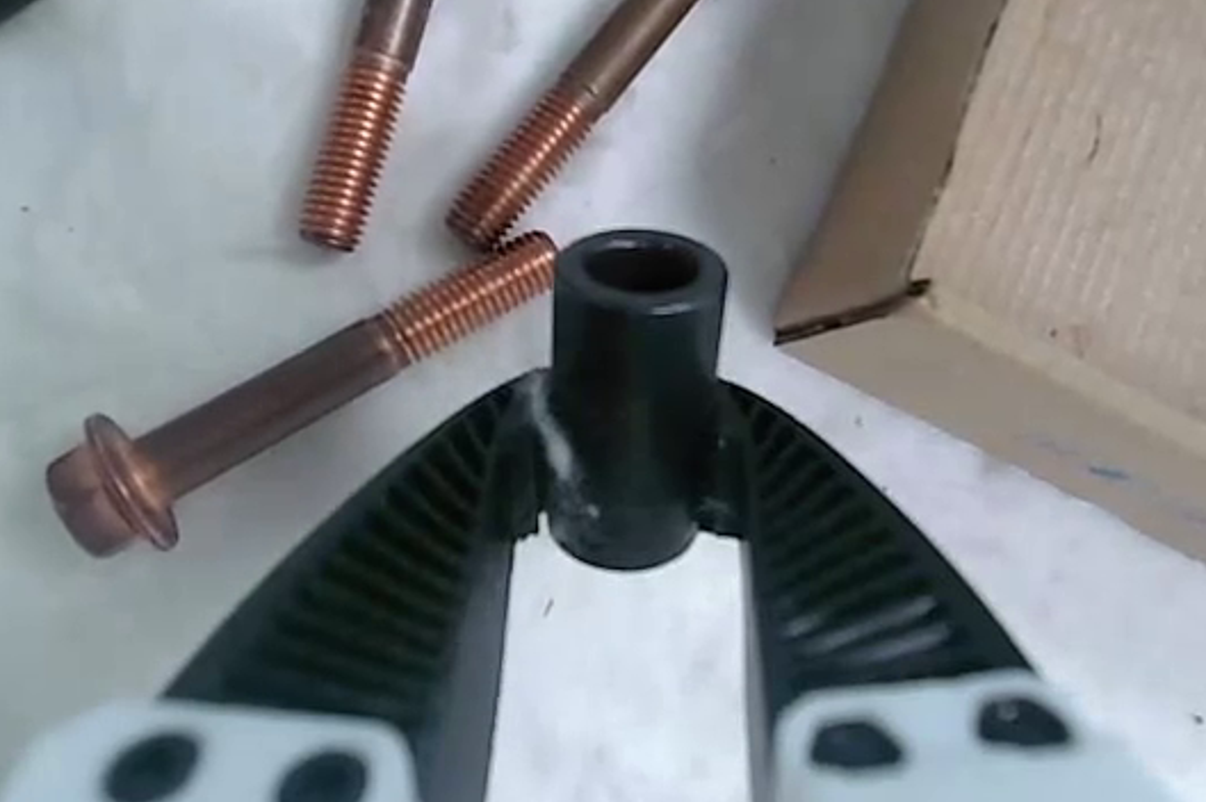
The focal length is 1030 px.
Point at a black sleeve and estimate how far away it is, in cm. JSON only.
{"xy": [634, 395], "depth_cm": 11.9}
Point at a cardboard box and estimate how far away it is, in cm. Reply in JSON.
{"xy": [1166, 119], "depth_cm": 21.6}
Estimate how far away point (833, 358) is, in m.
0.183
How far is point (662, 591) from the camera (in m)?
0.181
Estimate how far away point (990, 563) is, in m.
0.202
